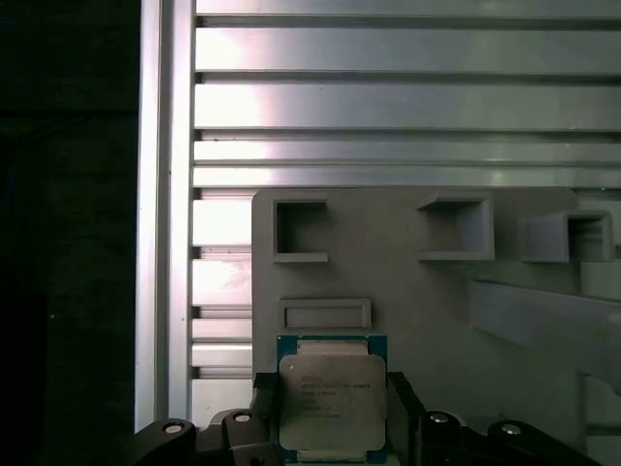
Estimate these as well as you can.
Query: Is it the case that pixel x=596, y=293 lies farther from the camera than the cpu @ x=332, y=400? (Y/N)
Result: Y
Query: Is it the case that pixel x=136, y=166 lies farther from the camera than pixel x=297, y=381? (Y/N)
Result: Y
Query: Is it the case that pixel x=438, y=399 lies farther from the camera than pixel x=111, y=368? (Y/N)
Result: N
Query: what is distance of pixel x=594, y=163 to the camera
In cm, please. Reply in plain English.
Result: Estimated at 26.3 cm.
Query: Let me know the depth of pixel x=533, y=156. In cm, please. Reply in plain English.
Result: The camera is 26.3 cm from pixel x=533, y=156.
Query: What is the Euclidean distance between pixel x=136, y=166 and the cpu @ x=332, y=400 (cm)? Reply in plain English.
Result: 110.7 cm
